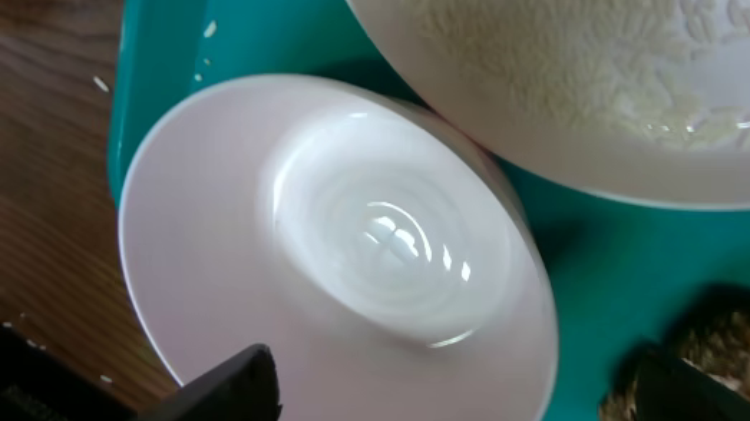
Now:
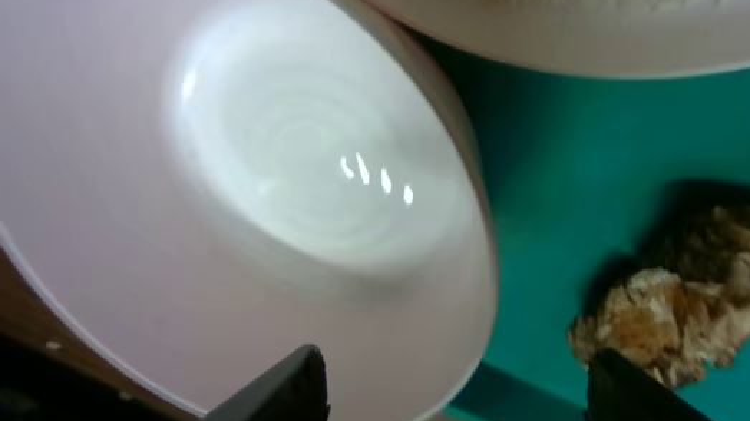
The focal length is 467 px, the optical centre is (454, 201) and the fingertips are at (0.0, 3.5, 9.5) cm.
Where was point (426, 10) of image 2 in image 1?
[504, 137]
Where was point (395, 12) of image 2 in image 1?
[477, 137]
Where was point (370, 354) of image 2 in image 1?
[423, 414]
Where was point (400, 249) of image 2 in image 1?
[453, 320]
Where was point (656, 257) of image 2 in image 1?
[681, 349]
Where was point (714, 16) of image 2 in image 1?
[736, 159]
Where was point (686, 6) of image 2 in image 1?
[713, 147]
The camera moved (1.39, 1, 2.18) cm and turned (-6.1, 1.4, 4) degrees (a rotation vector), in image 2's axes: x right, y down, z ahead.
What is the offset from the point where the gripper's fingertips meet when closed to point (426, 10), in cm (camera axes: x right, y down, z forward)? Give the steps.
Match in image 1: (504, 137)
Lens distortion: small
Without the rotation = (504, 137) rotated by (6.1, -1.4, -4) degrees = (487, 83)
Parallax in y = 83 − 10 = 73 px
Pixels from centre = 83 − 201 = -118 px
Depth = (focal length × move down − pixels from centre × move ahead) / parallax = (467 × 1 − (-118) × 2.18) / 73 = (467 − (-257.24)) / 73 = 724.24 / 73 = 9.9 cm
Right of the camera = (x − centre x) × depth / focal length = (426 − 454) × 9.9 / 467 = -0.6 cm
Down from the camera = (y − centre y) × depth / focal length = (10 − 201) × 9.9 / 467 = -4.0 cm
From the fingertips = (right, down, depth) − fingertips = (-0.6, -4.0, 9.9) − (0.0, 3.5, 9.5) = (-0.6, -7.5, 0.4) cm
Would closing now pinch that exact spot? no
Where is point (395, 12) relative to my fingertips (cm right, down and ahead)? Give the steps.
Match in image 1: (477, 137)
Lens distortion: small
Without the rotation = (477, 137) rotated by (6.1, -1.4, -4) degrees = (460, 84)
Parallax in y = 84 − 12 = 72 px
Pixels from centre = 84 − 201 = -117 px
Depth = (focal length × move down − pixels from centre × move ahead) / parallax = (467 × 1 − (-117) × 2.18) / 72 = (467 − (-255.06)) / 72 = 722.06 / 72 = 10.0 cm
Right of the camera = (x − centre x) × depth / focal length = (395 − 454) × 10.0 / 467 = -1.3 cm
Down from the camera = (y − centre y) × depth / focal length = (12 − 201) × 10.0 / 467 = -4.0 cm
From the fingertips = (right, down, depth) − fingertips = (-1.3, -4.0, 10.0) − (0.0, 3.5, 9.5) = (-1.3, -7.5, 0.5) cm
Would closing now pinch that exact spot? no
